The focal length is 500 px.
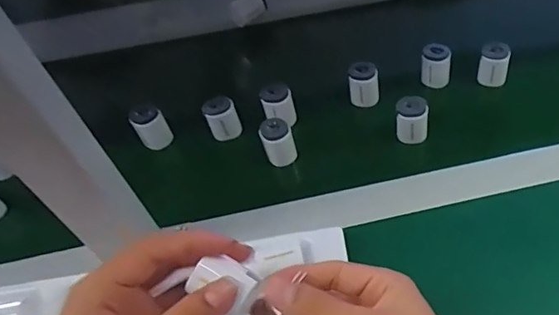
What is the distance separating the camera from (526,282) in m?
0.370

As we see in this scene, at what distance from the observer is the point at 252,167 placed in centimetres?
52.8

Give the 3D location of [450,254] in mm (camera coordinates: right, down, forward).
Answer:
(142, 81, 396)

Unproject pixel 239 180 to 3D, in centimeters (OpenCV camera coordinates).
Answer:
(-3.7, 2.4, 51.0)

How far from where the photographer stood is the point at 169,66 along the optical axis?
0.762 meters

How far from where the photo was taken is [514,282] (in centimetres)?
37.2

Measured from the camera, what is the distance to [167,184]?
0.570 m

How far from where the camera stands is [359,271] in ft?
1.036

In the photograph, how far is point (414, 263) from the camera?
0.392 metres

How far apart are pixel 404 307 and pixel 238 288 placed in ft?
0.322

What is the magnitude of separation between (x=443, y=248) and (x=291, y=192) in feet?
0.563

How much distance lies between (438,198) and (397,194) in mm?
38

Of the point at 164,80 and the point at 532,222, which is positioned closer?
the point at 532,222

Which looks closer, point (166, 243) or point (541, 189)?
point (166, 243)

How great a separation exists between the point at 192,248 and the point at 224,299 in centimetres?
3.5

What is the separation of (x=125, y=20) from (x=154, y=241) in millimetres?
661

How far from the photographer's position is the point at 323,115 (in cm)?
55.1

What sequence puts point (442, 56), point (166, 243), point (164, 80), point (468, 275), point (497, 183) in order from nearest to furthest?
point (166, 243) < point (468, 275) < point (497, 183) < point (442, 56) < point (164, 80)

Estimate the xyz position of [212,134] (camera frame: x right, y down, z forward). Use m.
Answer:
(-0.067, -0.023, 0.551)

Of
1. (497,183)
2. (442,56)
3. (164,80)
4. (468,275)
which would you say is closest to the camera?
(468,275)

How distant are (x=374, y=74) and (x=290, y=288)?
29.5cm

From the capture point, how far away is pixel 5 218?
528 mm

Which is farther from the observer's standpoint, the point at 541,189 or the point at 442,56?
the point at 442,56
